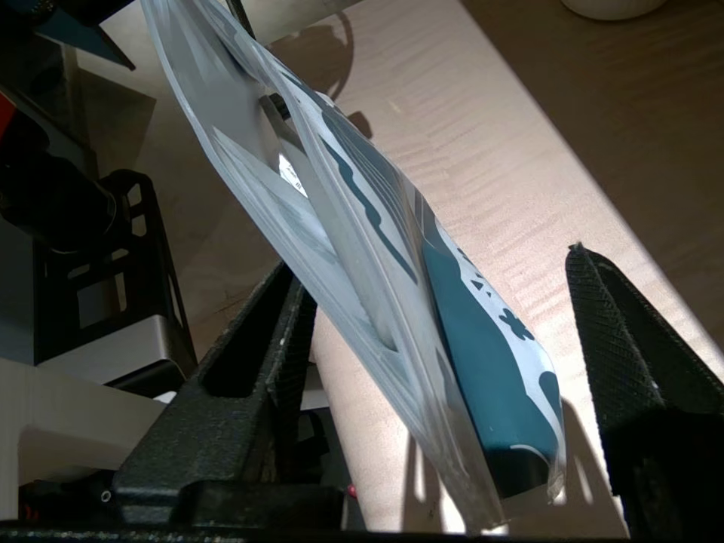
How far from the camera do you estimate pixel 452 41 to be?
14.95 inches

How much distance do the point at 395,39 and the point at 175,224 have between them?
1243 mm

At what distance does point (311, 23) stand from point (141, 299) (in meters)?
0.331

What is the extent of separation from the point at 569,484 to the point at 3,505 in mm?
286

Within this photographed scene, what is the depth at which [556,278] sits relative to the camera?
274 millimetres

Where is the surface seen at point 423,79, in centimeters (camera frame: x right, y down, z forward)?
(4.8, -14.8, 37.2)

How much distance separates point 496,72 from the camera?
0.353 m

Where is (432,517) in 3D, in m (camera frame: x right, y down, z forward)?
(0.036, 0.125, 0.243)

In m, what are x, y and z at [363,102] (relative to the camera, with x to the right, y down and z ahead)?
(0.002, -0.133, 0.381)

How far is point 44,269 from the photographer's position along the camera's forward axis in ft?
1.945

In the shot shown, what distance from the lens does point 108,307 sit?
55.2 centimetres

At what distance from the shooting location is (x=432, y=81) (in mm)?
368

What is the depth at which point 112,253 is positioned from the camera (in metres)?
0.584

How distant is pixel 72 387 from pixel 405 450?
9.28 inches

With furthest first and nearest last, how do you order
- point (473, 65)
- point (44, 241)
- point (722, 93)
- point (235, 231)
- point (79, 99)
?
point (79, 99) → point (235, 231) → point (44, 241) → point (473, 65) → point (722, 93)

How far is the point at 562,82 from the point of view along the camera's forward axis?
332mm

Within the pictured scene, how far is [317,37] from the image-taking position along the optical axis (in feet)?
1.422

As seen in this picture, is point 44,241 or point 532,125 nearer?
point 532,125

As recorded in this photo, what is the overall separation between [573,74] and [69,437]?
1.371 ft

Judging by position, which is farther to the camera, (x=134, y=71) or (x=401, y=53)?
(x=134, y=71)

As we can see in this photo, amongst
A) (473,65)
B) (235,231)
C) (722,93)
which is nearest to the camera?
(722,93)

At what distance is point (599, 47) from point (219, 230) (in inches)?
48.77
